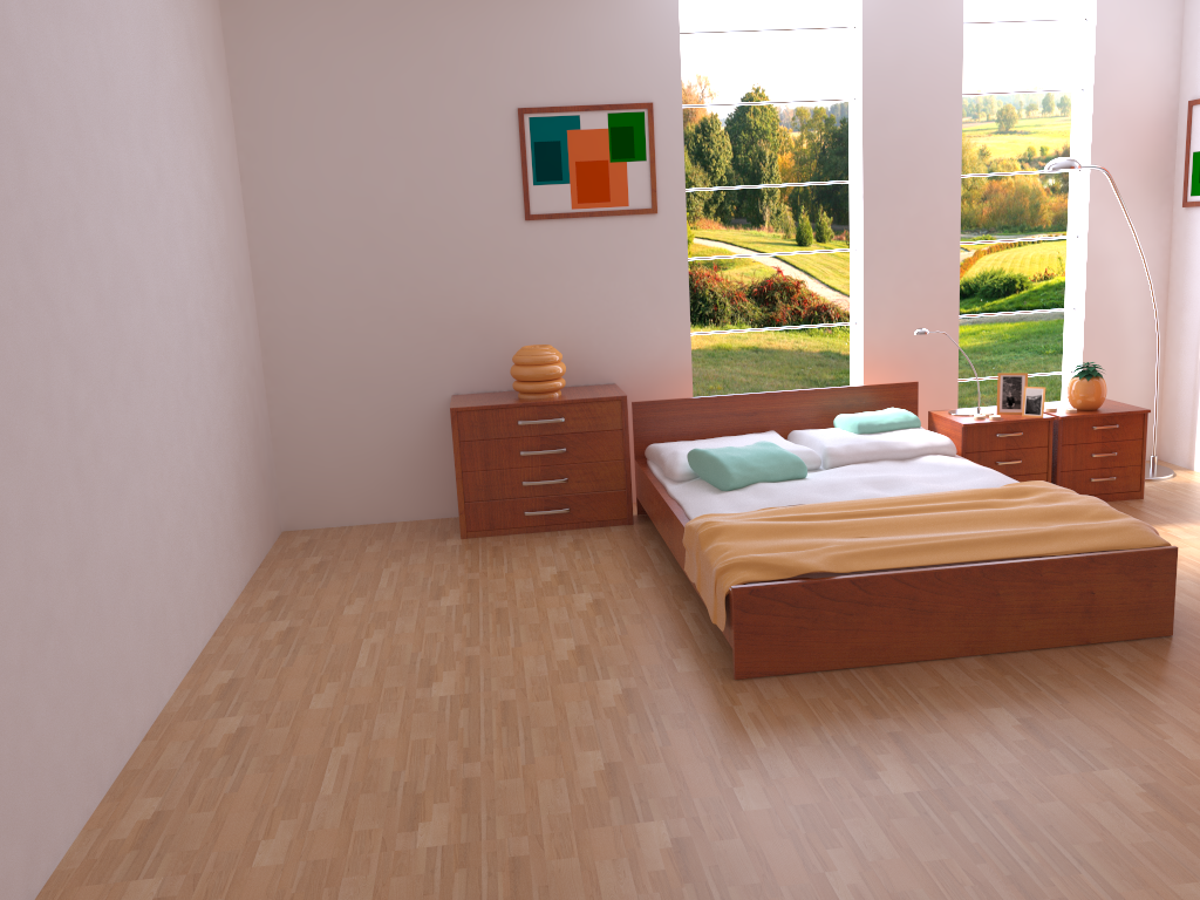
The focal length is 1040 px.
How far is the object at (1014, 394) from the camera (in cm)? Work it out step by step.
Endpoints: (1012, 373), (1012, 416)
Actual size ≈ 19.8 cm
Size in the image = 416 - 373 = 43 px
Depth = focal length · actual size / size in the image = 1040 · 19.8 / 43 = 478.9 cm
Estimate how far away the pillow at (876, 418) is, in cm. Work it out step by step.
Endpoints: (834, 426), (917, 416)
Actual size ≈ 39.3 cm
Size in the image = √((917 - 834)² + (426 - 416)²) = 84 px
Depth = focal length · actual size / size in the image = 1040 · 39.3 / 84 = 486.6 cm
